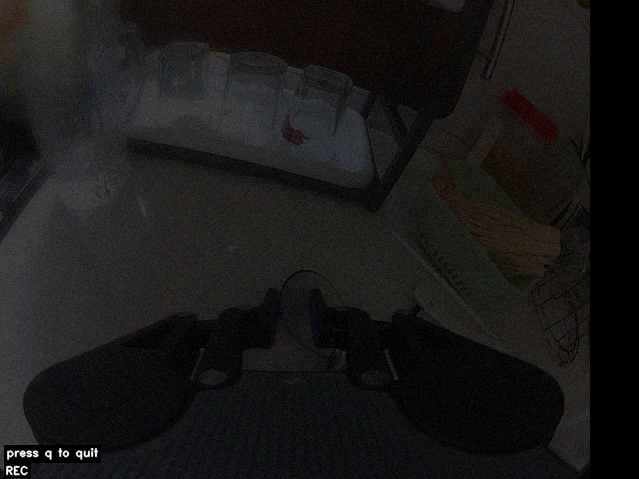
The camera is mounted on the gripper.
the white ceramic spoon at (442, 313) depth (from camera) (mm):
203
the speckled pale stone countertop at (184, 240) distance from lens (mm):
193
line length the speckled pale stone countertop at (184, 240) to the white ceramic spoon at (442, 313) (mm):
217
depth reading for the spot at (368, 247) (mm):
232
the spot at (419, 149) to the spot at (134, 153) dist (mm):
383
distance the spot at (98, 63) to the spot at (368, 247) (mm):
252
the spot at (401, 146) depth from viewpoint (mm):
210
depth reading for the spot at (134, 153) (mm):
233
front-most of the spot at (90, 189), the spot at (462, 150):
spot at (90, 189)
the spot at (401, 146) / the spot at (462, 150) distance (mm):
239
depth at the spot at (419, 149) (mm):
380
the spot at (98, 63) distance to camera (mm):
118
